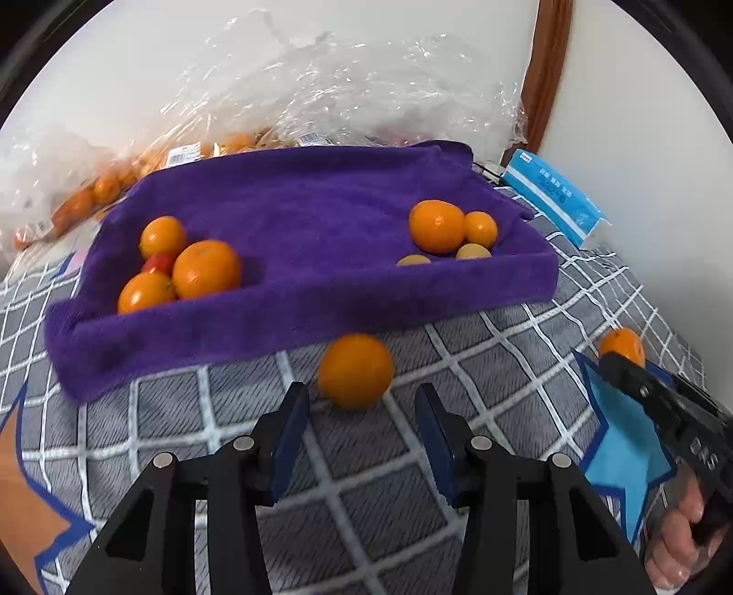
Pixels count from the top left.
Q1. distance from camera to the spot at pixel (603,302)? (Unit: cm) Reply in plain English.
A1. The spot at pixel (603,302) lies at roughly 20 cm from the camera.

Q2. From where the camera stands, is the spot at pixel (394,335) or the spot at pixel (153,156) closer? Reply in plain English.
A2. Looking at the spot at pixel (394,335) and the spot at pixel (153,156), what sits nearer the lens is the spot at pixel (394,335).

Q3. Now find how far the spot at pixel (394,335) is from the spot at pixel (603,302). (Unit: cm) Reply in plain English.
A3. Going straight from the spot at pixel (603,302) to the spot at pixel (394,335) covers 22 cm.

